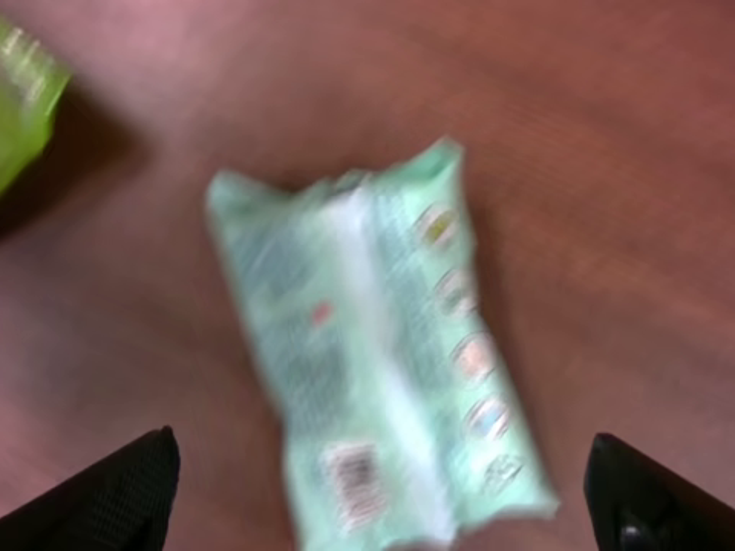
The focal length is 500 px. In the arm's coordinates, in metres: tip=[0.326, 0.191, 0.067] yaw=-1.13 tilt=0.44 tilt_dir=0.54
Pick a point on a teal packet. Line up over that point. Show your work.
Teal packet: at (411, 458)
Where the gripper would land: (390, 394)
Offset right in the picture ~ 0.006 m
Offset up in the picture ~ -0.020 m
Picture right, in the arm's axes = (cos(yaw), sin(yaw)) = (cos(-1.13), sin(-1.13)) = (0.427, -0.904)
Picture up, in the arm's axes = (-sin(yaw), cos(yaw)) = (0.904, 0.427)
Move = offset right * picture right + offset up * picture up = 0.006 * (0.427, -0.904) + (-0.020) * (0.904, 0.427) = (-0.016, -0.014) m
Goal = tip + move = (0.326, 0.191) + (-0.016, -0.014) = (0.310, 0.177) m
Distance to move = sqrt((-0.016)**2 + (-0.014)**2) = 0.021 m
Already lined up (within 0.02 m)? 0.021 >= 0.02, so no
